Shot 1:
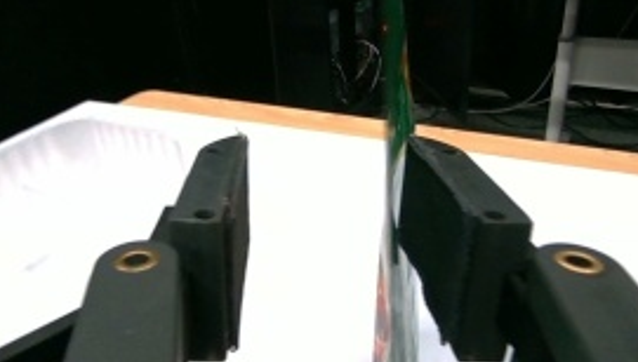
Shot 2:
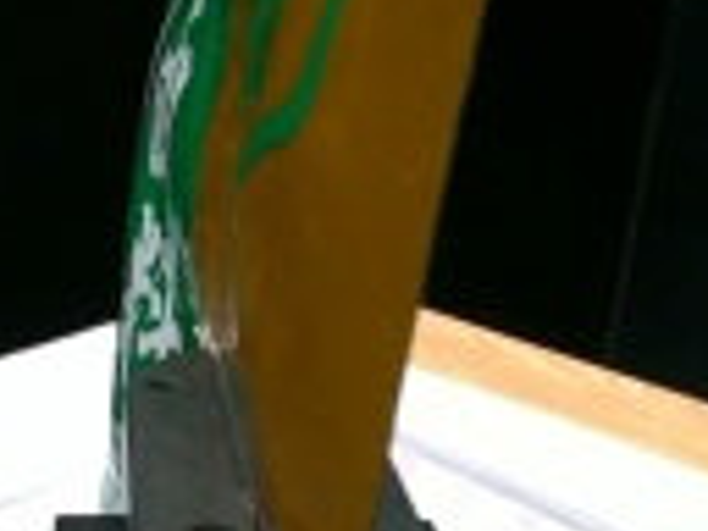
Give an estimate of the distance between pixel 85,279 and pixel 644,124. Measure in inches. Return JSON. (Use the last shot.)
{"result_in": 26.3}
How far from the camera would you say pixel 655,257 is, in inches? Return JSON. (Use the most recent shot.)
{"result_in": 61.6}
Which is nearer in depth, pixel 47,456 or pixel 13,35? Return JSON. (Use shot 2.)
{"result": "pixel 47,456"}
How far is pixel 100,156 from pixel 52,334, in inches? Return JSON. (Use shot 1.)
{"result_in": 14.0}
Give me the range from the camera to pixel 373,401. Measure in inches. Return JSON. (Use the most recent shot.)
{"result_in": 2.7}
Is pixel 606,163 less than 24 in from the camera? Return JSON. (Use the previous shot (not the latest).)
{"result": true}
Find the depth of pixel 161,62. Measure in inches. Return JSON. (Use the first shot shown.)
{"result_in": 60.8}
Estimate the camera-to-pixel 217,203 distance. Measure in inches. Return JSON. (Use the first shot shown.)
{"result_in": 3.2}
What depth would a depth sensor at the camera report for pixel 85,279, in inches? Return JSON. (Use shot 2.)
{"result_in": 50.0}
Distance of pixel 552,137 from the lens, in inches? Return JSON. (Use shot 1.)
{"result_in": 66.0}
